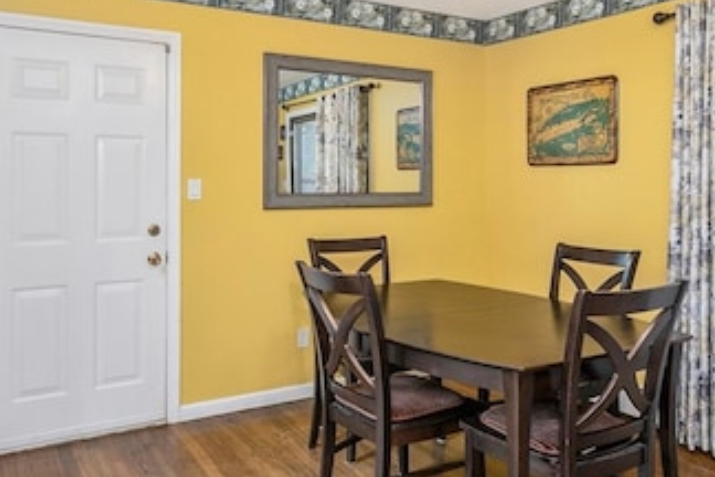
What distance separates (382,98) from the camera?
172 inches

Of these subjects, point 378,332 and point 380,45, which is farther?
point 380,45

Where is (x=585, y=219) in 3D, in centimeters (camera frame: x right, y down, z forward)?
(136, -12, 405)

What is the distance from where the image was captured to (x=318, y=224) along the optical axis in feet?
13.8

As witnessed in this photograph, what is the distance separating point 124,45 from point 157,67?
193 mm

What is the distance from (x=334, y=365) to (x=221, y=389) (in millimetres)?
1506

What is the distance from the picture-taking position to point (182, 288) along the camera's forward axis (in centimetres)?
382

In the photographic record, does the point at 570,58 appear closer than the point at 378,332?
No

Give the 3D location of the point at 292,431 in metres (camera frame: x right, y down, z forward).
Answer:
(-0.33, 0.99, 3.71)

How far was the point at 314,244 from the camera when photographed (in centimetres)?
376

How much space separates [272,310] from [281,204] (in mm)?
615

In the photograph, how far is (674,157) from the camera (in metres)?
3.36

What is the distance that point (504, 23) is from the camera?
457 cm

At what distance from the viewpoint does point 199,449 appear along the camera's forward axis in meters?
3.49

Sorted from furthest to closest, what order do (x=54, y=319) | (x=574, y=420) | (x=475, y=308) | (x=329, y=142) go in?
(x=329, y=142) > (x=54, y=319) > (x=475, y=308) > (x=574, y=420)

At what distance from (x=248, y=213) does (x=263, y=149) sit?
0.38 metres

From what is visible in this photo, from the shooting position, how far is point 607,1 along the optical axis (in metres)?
3.78

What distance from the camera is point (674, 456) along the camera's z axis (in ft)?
7.94

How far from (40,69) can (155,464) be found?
196cm

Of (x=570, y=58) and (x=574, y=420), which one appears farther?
(x=570, y=58)

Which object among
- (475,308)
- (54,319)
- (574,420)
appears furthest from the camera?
(54,319)

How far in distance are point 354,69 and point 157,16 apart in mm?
1188

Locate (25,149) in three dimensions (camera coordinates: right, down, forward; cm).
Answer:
(-159, -44, 342)
